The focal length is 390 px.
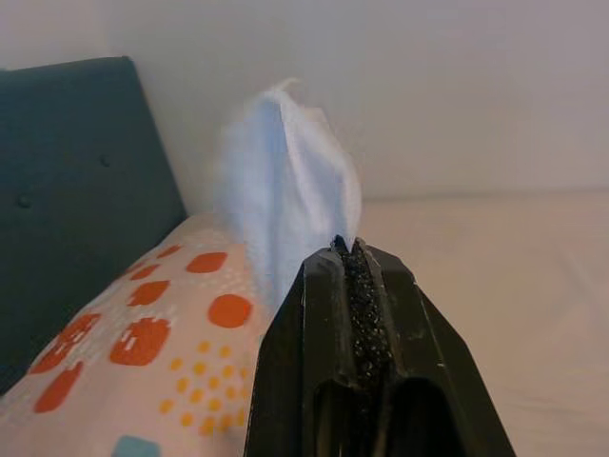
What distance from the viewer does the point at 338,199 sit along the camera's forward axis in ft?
0.35

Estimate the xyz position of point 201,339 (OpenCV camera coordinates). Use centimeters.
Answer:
(-12.1, 13.6, 45.9)

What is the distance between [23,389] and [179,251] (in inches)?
10.95

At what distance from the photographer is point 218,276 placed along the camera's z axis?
21.96 inches

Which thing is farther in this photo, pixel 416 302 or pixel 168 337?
pixel 168 337

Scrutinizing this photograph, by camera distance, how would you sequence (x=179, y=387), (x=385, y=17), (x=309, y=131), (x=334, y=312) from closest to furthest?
(x=334, y=312)
(x=309, y=131)
(x=179, y=387)
(x=385, y=17)

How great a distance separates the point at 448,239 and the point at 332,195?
2.523 feet

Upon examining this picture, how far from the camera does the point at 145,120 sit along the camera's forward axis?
987mm

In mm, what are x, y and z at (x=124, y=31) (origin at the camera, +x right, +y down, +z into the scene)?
(-427, -458, 921)

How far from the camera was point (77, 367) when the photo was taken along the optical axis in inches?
17.47

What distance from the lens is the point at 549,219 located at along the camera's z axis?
83.0 centimetres

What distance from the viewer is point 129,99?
3.069 ft

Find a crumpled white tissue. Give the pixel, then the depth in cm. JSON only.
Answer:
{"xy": [286, 182], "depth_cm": 12.1}

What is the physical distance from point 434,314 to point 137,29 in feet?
3.45

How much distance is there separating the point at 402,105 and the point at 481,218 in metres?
0.31

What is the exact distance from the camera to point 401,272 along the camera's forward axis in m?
0.08

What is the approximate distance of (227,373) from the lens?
436 millimetres

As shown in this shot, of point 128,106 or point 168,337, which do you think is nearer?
point 168,337
